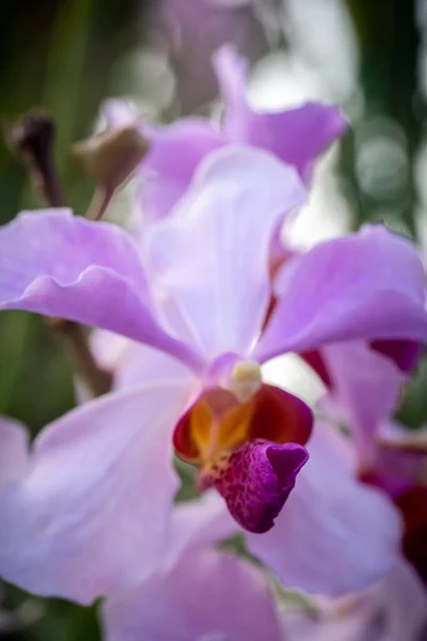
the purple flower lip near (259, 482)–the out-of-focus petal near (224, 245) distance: 50 millimeters.
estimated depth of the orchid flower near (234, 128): 260 millimeters.
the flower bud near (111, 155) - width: 13 millimeters.
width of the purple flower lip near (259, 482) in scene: 14 millimeters.
